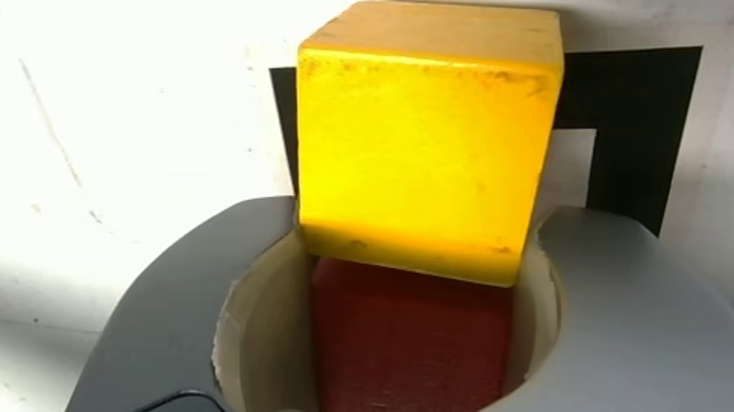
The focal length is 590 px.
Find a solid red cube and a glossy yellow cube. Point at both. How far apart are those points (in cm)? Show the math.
Solid red cube: pixel (411, 343), depth ≈ 11.4 cm
Glossy yellow cube: pixel (420, 168), depth ≈ 9.8 cm
Offset in the image plane ≈ 3.1 cm
Depth offset = 11.4 - 9.8 = 1.6 cm
Distance = sqrt(offset in the image plane^2 + depth offset^2) = sqrt(3.1^2 + 1.6^2) = 3.5 cm
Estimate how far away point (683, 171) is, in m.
0.139
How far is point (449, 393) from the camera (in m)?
0.117
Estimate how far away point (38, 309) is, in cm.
25.6
